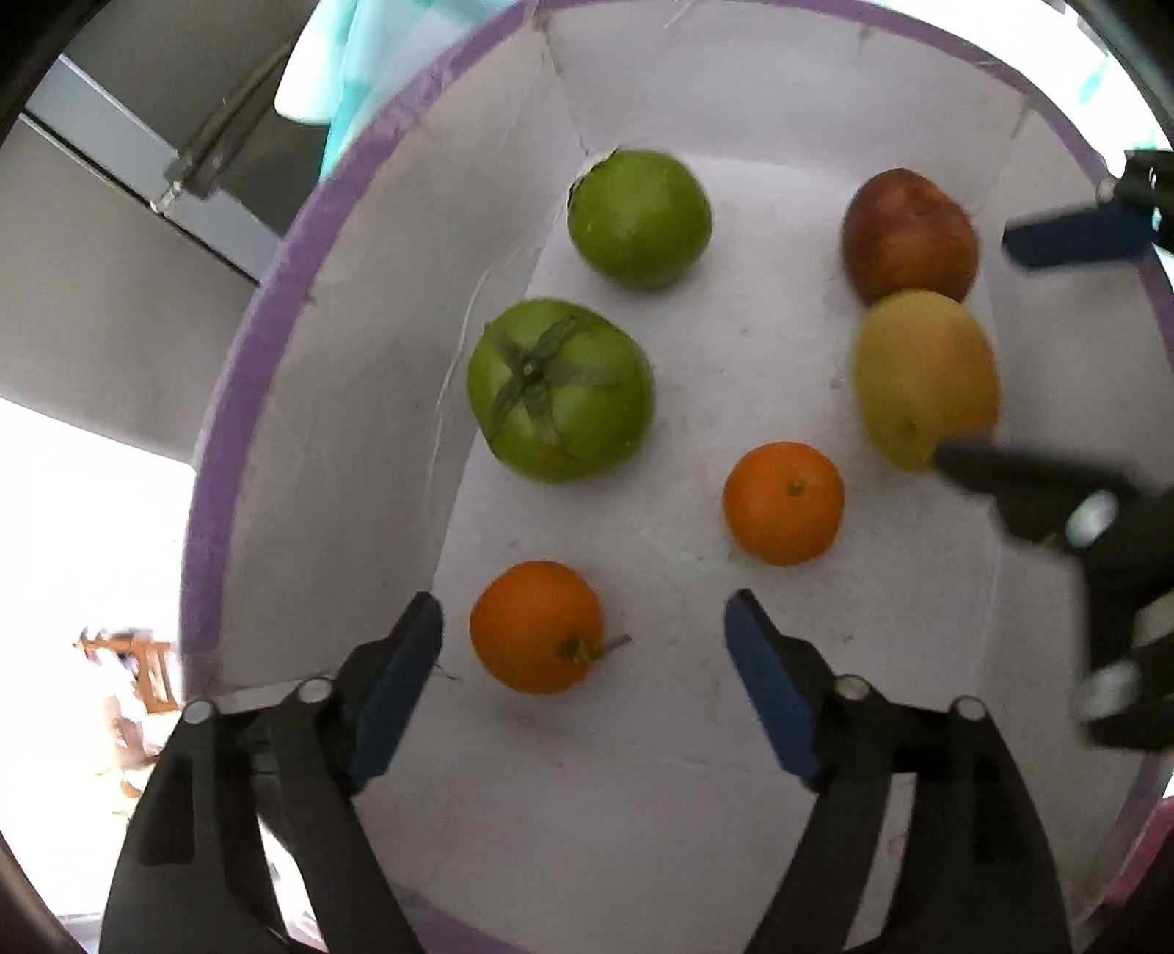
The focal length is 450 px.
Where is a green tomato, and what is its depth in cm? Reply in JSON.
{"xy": [560, 389], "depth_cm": 14.0}
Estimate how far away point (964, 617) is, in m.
0.135
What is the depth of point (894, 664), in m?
0.140
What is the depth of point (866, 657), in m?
0.144
